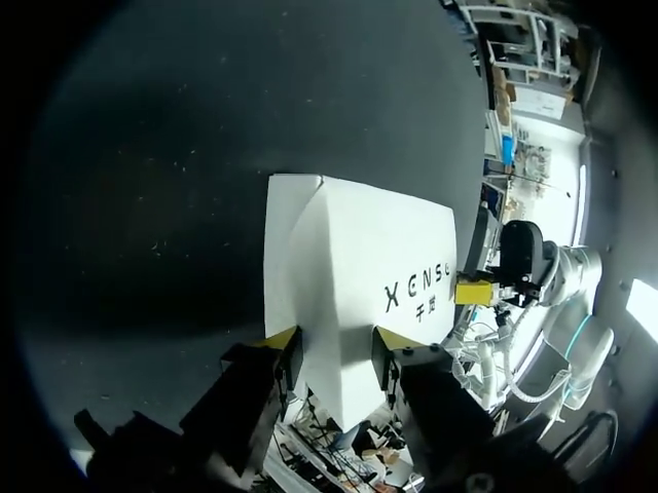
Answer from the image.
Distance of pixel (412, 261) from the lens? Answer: roughly 15.7 centimetres
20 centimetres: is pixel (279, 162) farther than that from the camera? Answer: no
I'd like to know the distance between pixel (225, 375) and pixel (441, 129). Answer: roughly 34.3 centimetres
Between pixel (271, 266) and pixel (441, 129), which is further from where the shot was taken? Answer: pixel (441, 129)
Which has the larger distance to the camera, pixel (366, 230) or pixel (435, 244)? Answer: pixel (435, 244)
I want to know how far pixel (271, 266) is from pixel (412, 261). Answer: roughly 10.1 centimetres
